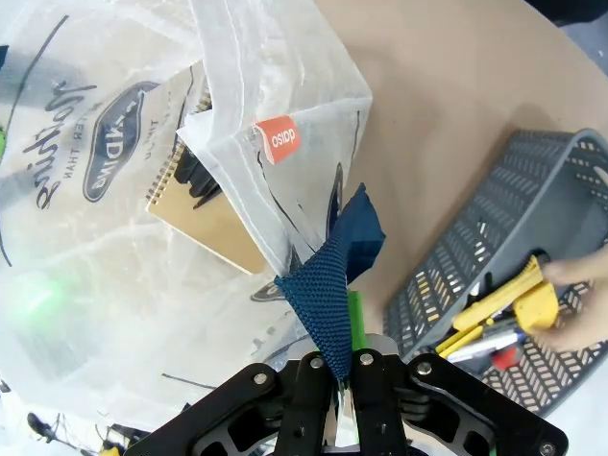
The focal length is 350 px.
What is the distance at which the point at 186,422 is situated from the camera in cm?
8.0

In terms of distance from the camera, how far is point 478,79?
0.318m

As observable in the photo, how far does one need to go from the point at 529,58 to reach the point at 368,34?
0.184 metres

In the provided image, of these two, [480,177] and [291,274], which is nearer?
[291,274]

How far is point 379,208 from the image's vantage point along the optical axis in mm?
375

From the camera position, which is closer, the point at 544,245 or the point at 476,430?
the point at 476,430

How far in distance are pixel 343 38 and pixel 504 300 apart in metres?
0.326

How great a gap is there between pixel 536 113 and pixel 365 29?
0.209 m

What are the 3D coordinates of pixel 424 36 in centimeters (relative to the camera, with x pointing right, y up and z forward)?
(12.7, 20.2, 31.8)

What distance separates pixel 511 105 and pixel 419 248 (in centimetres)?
19.2

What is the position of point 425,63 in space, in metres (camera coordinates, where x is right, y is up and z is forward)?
(0.127, 0.173, 0.326)

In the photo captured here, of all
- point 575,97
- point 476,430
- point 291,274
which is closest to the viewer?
point 476,430

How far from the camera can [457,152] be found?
0.343 m

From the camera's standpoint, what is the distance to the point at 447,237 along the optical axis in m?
0.344

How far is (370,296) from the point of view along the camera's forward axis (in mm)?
401

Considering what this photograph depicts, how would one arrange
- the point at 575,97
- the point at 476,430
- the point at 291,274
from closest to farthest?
the point at 476,430
the point at 291,274
the point at 575,97

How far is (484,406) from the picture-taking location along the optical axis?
0.076 m

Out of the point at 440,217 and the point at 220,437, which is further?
the point at 440,217

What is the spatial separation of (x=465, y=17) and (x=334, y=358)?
37.1cm

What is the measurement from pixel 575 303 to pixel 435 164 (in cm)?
24.6

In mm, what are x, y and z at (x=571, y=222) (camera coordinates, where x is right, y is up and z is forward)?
(317, 10, 332)

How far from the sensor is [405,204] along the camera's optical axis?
36.7 centimetres

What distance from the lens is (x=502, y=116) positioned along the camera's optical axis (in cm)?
32.3
